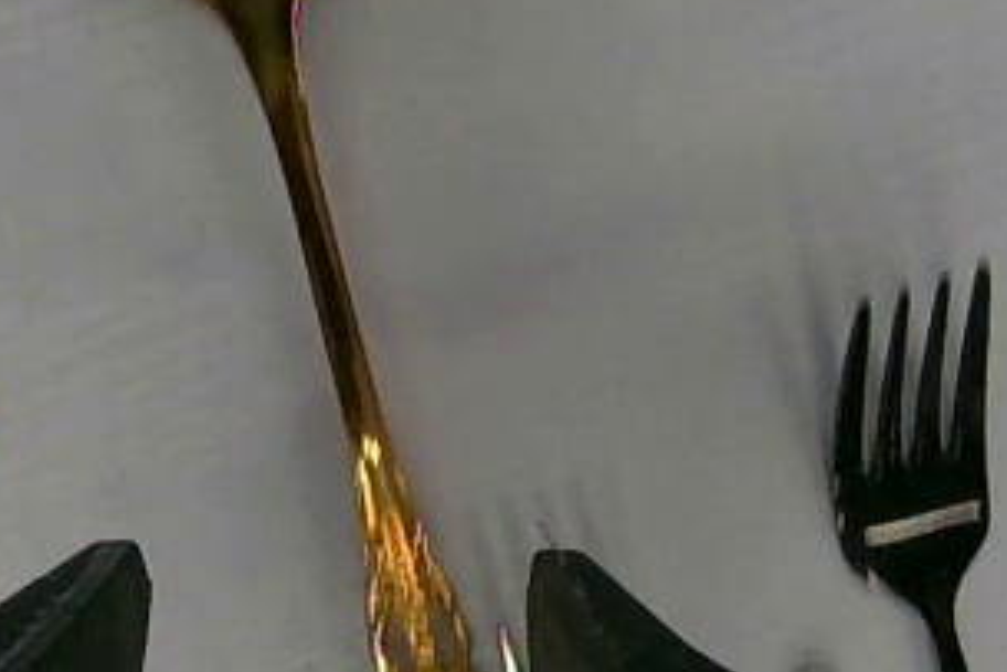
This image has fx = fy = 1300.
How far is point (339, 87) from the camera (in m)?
0.178
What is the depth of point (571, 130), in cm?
18.1
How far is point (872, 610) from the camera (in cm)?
20.6
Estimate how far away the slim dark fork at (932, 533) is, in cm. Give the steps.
Real size: about 2.3 cm
Endpoints: (840, 534), (985, 533)
Size in pixels = sqrt((985 - 840)^2 + (534 - 533)^2) = 145 px
Depth = focal length * real size / size in pixels = 1300 * 2.3 / 145 = 20.6 cm
